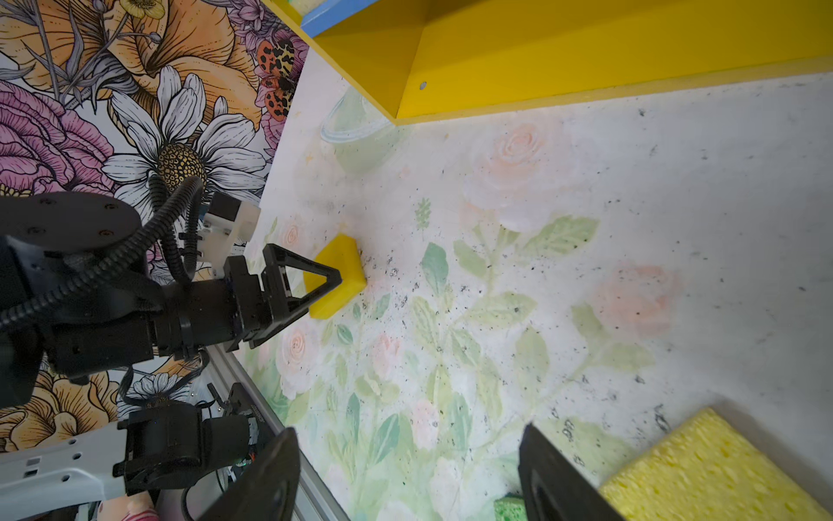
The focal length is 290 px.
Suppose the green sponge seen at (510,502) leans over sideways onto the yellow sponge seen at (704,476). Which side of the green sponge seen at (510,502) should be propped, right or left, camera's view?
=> right
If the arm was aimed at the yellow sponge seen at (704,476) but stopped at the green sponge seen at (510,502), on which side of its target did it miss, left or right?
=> left
